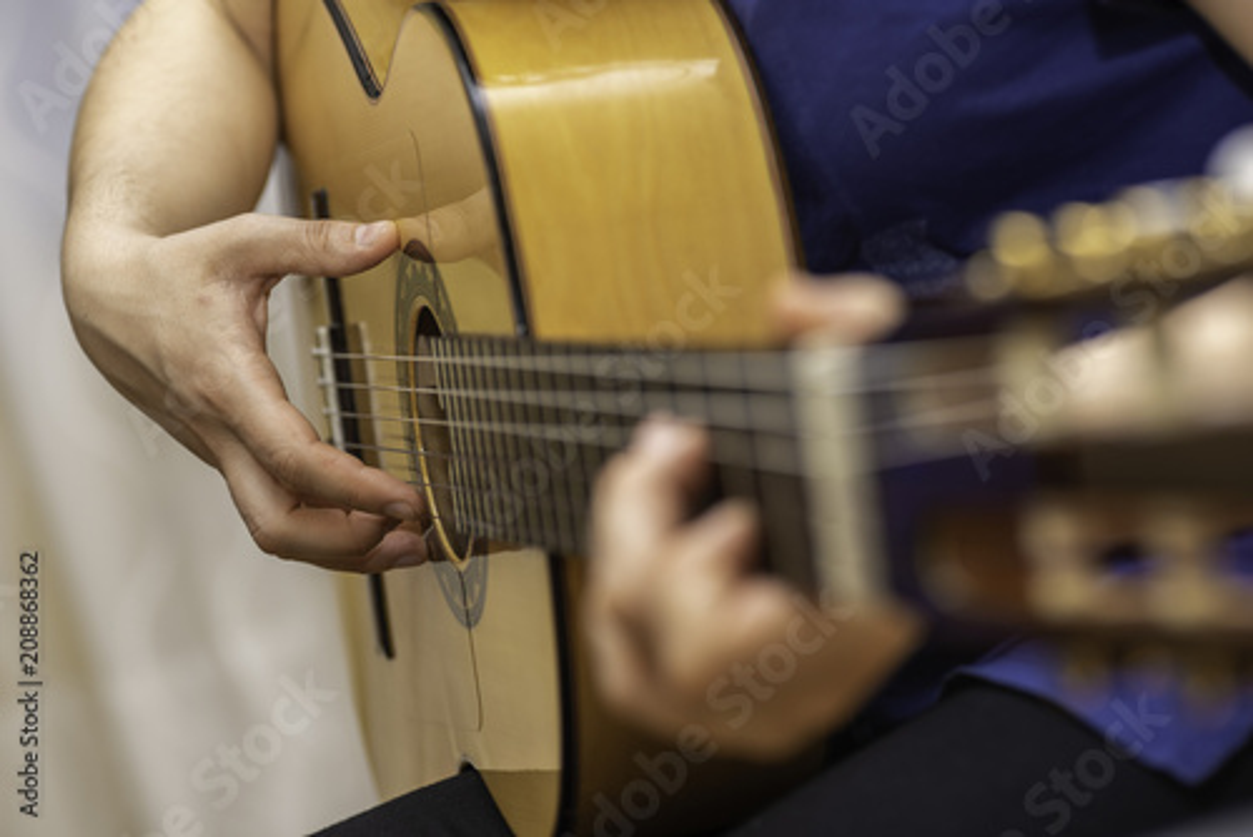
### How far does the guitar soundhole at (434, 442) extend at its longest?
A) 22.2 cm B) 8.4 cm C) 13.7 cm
B

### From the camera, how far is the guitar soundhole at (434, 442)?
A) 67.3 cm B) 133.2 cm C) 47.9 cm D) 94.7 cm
A

